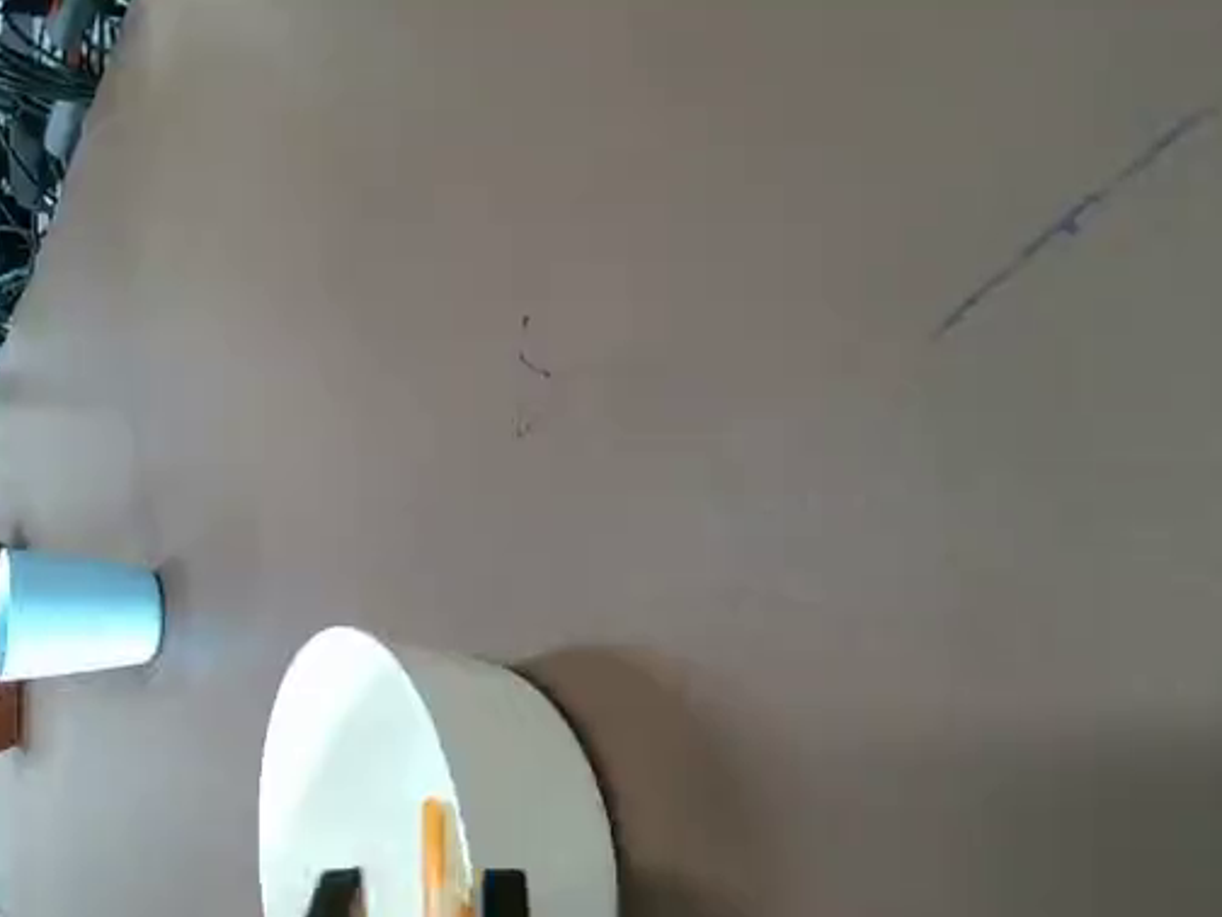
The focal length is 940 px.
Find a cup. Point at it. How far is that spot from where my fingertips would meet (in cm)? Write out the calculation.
Where the fingertips would meet: at (427, 910), depth: about 15.6 cm
Cup: at (73, 614), depth: about 51.7 cm
Forward = object depth - fingertip depth = 51.7 - 15.6 = 36.1 cm
Right of the fingertips: about -21.5 cm
Down from the fingertips: about -3.6 cm
Straight-line distance = sqrt(forward^2 + right^2 + down^2) = sqrt(36.1^2 + (-21.5)^2 + (-3.6)^2) = 42.2 cm
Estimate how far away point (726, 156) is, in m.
0.185
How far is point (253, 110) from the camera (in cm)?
42.9
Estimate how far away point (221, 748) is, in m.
0.454
